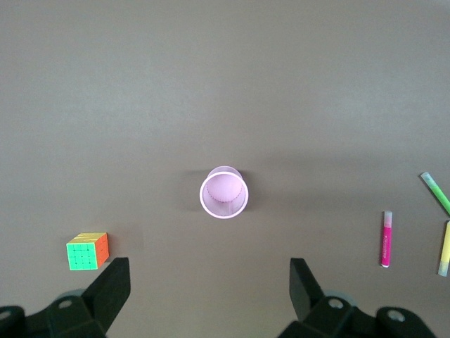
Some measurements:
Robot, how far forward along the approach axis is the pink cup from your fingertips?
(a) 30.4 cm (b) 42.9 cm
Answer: b
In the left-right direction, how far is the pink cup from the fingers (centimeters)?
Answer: 0.3 cm to the right
